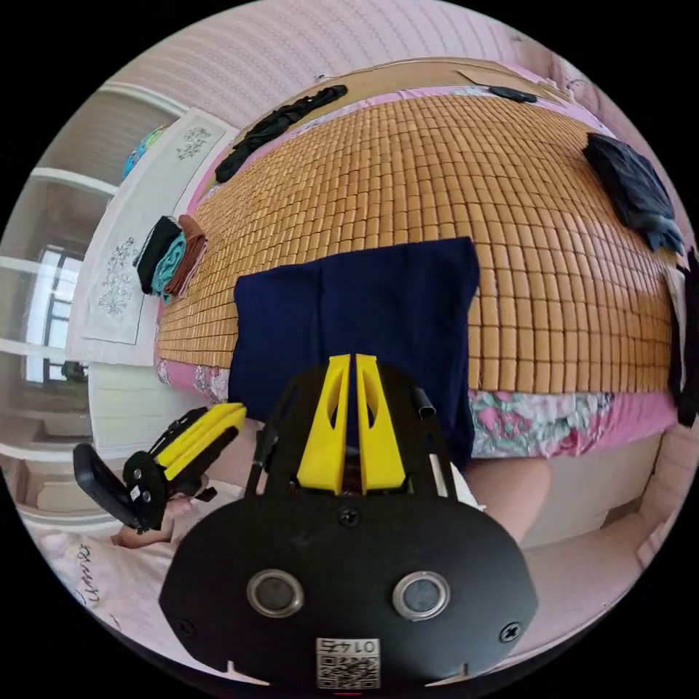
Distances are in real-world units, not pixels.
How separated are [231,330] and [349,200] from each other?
1.352 ft

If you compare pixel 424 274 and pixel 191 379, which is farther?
pixel 191 379

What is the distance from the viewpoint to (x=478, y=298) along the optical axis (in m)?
0.24

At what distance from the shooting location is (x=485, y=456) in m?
0.23

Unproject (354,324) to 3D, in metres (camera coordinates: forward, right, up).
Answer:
(0.302, 0.011, 0.048)

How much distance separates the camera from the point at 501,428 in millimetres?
221

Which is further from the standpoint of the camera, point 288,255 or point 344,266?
point 288,255

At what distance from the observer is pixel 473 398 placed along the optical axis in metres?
0.24

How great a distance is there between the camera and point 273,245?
17.12 inches

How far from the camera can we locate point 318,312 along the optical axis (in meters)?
0.34

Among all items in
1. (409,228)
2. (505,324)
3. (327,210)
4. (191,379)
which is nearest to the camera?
(505,324)

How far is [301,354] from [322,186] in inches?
16.19

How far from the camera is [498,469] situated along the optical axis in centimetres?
23.1

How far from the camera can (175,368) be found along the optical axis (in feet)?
2.19

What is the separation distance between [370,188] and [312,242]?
0.553 ft

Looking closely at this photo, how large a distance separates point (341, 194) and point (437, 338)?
0.38m

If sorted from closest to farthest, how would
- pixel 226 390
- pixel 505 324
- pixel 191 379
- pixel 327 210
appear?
pixel 505 324, pixel 327 210, pixel 226 390, pixel 191 379

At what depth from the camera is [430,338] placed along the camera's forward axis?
9.79 inches

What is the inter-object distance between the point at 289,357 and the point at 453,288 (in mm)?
284

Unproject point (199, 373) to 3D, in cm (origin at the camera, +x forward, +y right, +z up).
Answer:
(54.8, -46.8, -5.2)

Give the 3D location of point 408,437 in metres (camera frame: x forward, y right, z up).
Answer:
(0.071, 0.023, -0.030)

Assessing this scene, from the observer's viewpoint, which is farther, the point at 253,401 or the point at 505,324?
the point at 253,401

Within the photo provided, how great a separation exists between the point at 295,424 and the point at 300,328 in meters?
0.29
